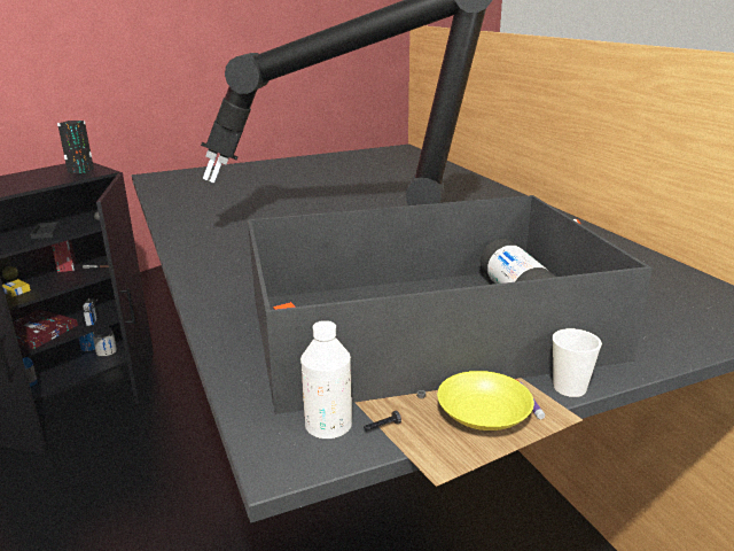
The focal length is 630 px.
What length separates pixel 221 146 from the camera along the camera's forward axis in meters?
1.421

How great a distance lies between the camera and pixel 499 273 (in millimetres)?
1257

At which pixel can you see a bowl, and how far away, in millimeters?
(485,400), 960 millimeters

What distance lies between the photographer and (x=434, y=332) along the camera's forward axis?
946 mm

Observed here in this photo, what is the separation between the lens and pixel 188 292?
4.348 ft

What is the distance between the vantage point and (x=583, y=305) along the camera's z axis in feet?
3.252

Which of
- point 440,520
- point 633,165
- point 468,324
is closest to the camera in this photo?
point 468,324

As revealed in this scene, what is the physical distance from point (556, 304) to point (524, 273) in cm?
21.6

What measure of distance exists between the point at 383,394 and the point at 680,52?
3.248 feet

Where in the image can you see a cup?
(572, 362)

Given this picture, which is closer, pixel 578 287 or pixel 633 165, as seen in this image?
pixel 578 287

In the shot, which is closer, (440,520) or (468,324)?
(468,324)

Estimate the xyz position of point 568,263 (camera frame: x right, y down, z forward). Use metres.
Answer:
(0.388, -0.023, 1.225)

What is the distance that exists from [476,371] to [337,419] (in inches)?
9.47

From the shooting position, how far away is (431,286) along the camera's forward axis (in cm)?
133.1

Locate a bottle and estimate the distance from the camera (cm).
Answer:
(326, 383), 85.0 cm

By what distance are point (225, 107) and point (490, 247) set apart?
2.118ft

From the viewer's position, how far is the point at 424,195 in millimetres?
1355

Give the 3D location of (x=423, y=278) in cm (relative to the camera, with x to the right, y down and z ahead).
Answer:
(12.2, 0.6, 136.0)

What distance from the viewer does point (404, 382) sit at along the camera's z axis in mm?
971
